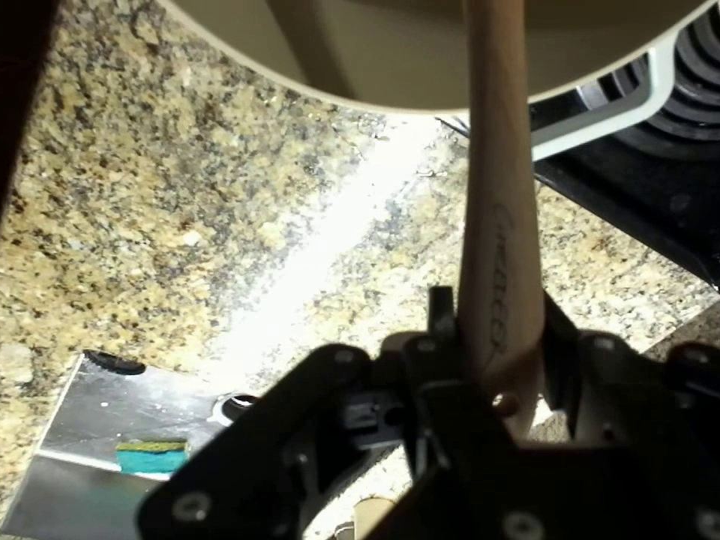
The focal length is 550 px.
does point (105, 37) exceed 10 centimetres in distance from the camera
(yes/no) yes
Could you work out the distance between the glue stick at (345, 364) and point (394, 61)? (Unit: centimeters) no glue stick in view
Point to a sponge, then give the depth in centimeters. (151, 456), 97.2 centimetres
